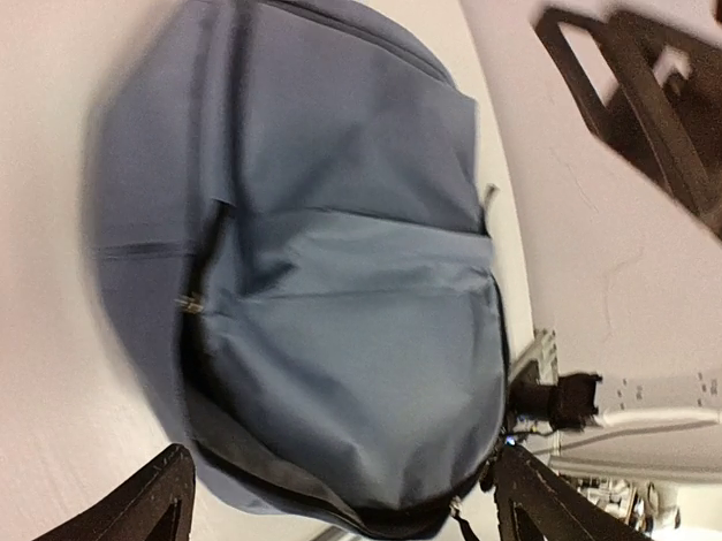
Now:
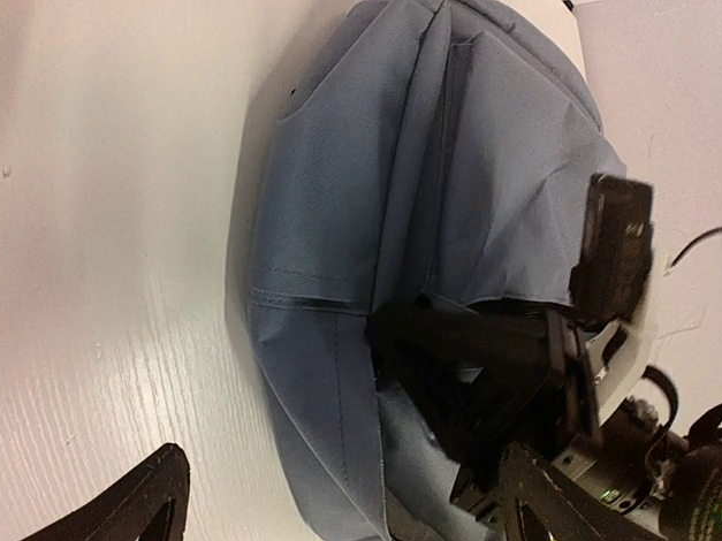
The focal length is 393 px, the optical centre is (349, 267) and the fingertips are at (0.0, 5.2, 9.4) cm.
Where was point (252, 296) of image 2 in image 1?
[94, 253]
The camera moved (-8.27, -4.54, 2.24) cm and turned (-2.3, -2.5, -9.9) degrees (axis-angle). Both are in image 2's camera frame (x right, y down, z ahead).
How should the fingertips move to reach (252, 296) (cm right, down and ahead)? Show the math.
Match in image 1: (94, 253)
Lens distortion: too large to triangulate
Estimated depth ≈ 16.9 cm
Right of the camera = (x - centre x) * depth / focal length = (252 - 349) * 16.9 / 393 = -4.2 cm
Down from the camera = (y - centre y) * depth / focal length = (296 - 267) * 16.9 / 393 = 1.2 cm
Offset = (right, down, depth) - fingertips = (-4.2, 1.2, 16.9) - (0.0, 5.2, 9.4) = (-4.2, -4.0, 7.5) cm
If I closed now, would that point be between the fingertips? no
